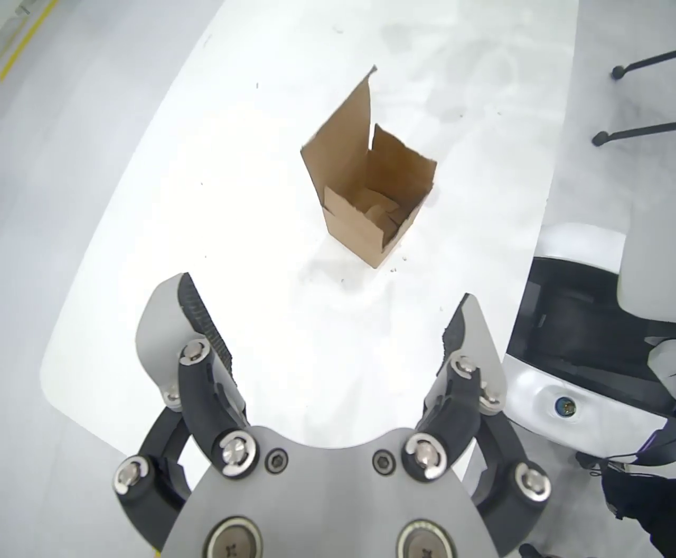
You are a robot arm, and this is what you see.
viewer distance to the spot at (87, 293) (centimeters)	35
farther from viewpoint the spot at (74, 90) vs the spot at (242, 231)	spot at (74, 90)
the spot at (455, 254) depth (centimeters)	32
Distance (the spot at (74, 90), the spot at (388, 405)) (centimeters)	219
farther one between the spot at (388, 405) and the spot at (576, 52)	spot at (576, 52)
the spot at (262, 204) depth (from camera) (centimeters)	35
